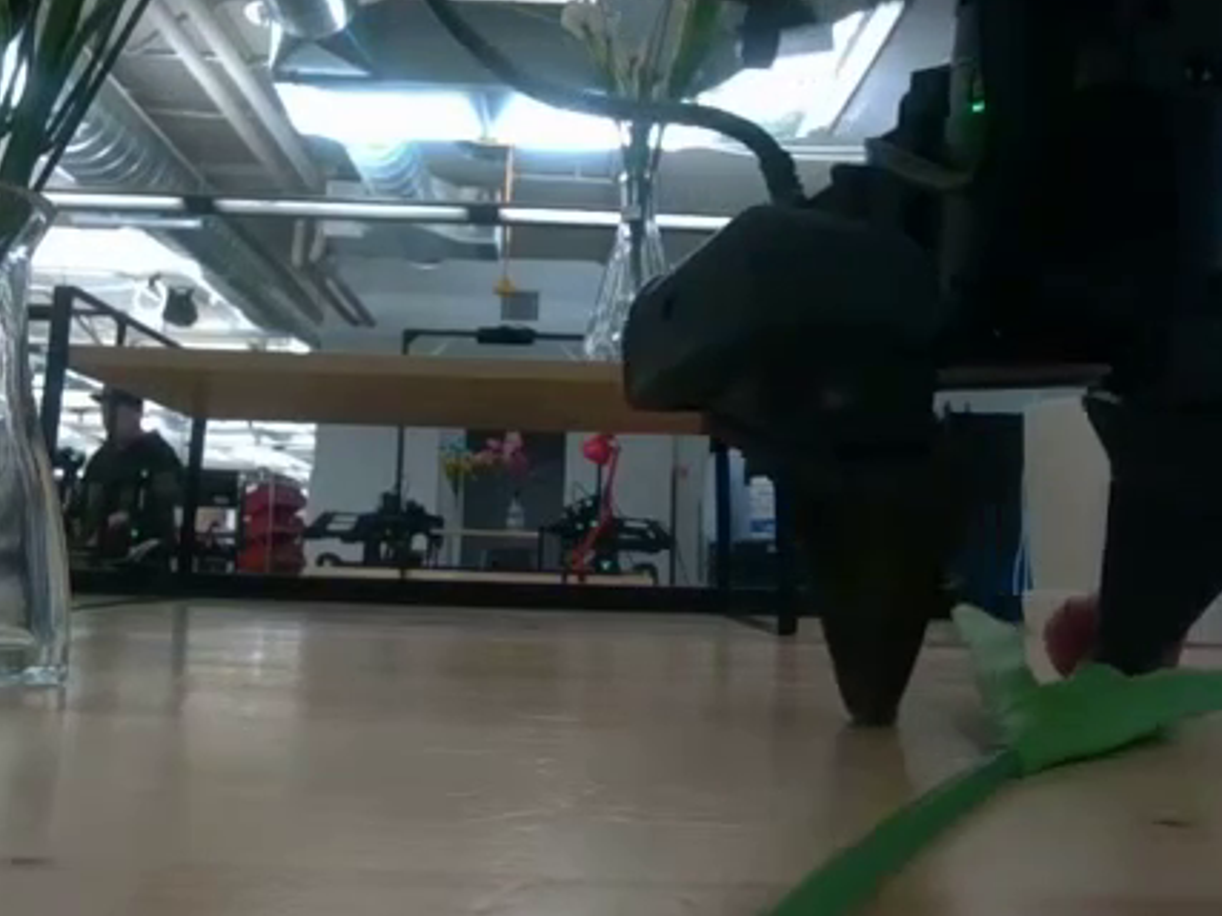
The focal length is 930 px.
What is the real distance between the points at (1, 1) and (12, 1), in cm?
2.0
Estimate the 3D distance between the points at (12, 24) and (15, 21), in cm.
0.2
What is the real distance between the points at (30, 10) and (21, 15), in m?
0.009
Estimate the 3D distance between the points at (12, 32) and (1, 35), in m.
0.006
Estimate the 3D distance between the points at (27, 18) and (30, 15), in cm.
0.3
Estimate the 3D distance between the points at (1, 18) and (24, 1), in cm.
2.1
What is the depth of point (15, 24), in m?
0.46
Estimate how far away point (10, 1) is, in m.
0.47
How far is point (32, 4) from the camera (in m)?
0.47
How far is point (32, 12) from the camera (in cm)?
47.0
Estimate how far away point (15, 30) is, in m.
0.46
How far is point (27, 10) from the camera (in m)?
0.47
